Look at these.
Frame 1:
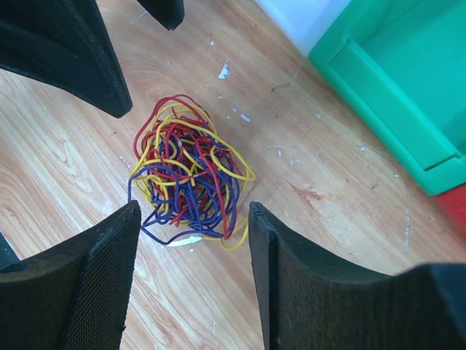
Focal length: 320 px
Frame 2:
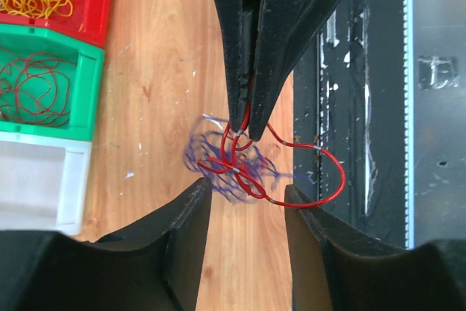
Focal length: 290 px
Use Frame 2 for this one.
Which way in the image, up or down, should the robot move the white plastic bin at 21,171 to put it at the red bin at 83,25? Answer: up
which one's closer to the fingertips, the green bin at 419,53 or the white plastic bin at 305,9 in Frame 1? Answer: the white plastic bin
